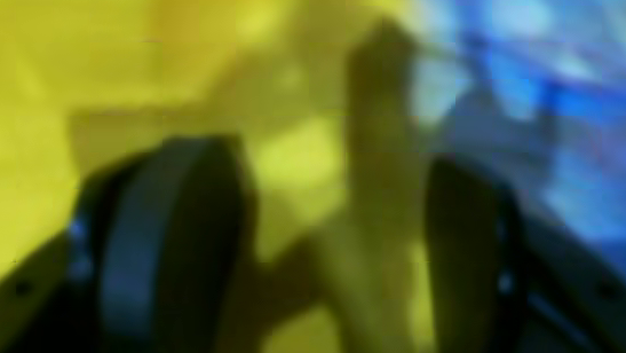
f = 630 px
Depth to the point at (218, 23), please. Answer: 0.123m.
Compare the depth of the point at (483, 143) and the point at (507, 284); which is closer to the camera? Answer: The point at (507, 284).
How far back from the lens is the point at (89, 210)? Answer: 0.085m.
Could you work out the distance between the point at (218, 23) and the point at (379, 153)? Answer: 0.040m.
